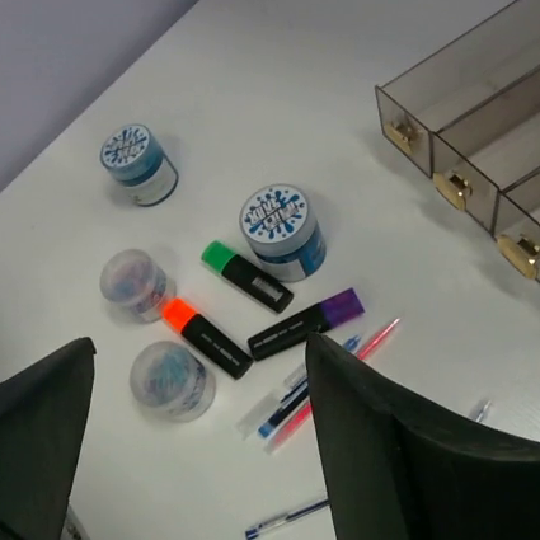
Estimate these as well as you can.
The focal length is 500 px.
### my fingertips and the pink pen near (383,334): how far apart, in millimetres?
305 mm

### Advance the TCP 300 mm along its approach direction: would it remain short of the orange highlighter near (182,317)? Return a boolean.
False

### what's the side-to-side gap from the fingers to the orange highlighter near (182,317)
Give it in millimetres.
Left by 27 mm

